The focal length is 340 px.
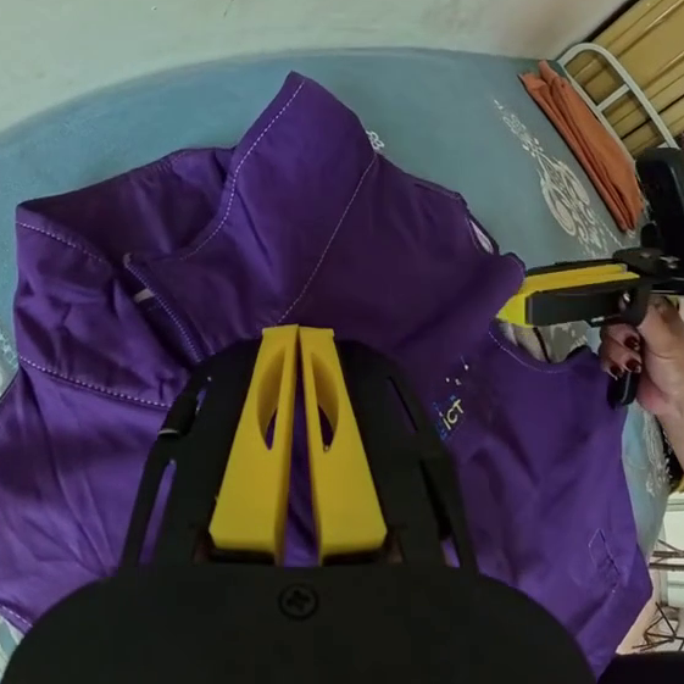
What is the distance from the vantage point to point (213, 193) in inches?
7.92

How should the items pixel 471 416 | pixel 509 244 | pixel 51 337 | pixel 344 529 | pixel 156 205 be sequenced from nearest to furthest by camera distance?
1. pixel 344 529
2. pixel 51 337
3. pixel 156 205
4. pixel 471 416
5. pixel 509 244

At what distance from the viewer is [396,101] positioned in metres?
0.331

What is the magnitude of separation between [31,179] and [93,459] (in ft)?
0.627

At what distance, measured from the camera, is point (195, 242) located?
0.187 m

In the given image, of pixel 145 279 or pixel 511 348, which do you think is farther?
pixel 511 348

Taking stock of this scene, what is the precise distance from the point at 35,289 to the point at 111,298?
0.135 feet

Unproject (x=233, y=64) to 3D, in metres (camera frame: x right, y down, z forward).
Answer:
(-0.094, -0.266, 0.251)

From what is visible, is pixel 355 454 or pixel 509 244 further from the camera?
pixel 509 244

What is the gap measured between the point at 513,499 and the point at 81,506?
0.303 metres

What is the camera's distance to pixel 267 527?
0.062m

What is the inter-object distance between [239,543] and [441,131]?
43.4cm

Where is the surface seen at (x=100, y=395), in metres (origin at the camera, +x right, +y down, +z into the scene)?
(-0.117, 0.026, 0.139)

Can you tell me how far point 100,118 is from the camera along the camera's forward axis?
183 mm

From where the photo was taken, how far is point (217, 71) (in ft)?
0.787

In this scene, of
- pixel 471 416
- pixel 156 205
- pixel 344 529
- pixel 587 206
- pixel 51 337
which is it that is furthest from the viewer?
pixel 587 206

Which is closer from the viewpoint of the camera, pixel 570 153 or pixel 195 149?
pixel 195 149

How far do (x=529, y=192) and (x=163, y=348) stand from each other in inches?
19.22

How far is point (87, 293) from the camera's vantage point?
141mm

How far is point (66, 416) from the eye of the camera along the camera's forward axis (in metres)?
0.132

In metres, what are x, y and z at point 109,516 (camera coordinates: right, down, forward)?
(-0.114, 0.088, 0.132)

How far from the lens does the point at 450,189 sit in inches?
12.60

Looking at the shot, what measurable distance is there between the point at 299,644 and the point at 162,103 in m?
0.320
